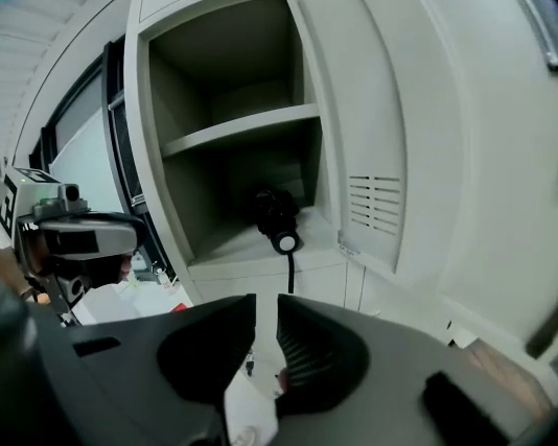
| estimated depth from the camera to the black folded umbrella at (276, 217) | 27.4cm. |
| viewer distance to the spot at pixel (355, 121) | 14.3cm. |
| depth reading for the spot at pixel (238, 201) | 62.1cm. |
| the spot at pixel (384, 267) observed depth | 15.6cm. |
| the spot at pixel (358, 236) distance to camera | 19.5cm. |
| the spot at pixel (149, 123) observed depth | 16.8cm. |
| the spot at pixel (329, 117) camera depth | 16.3cm. |
